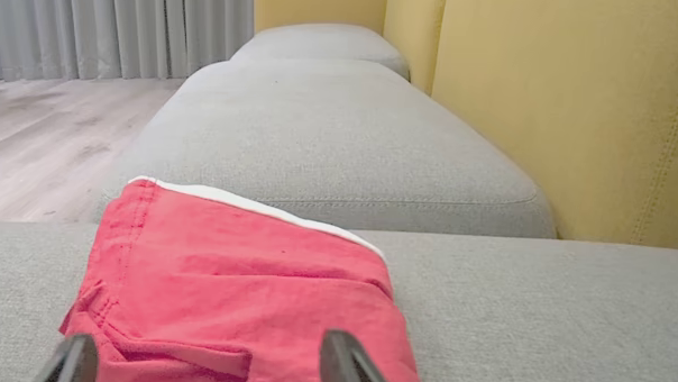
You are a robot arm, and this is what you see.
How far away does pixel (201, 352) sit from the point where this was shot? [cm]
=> 19.0
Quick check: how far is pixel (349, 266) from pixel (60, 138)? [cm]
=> 222.6
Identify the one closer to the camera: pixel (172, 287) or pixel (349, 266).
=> pixel (172, 287)
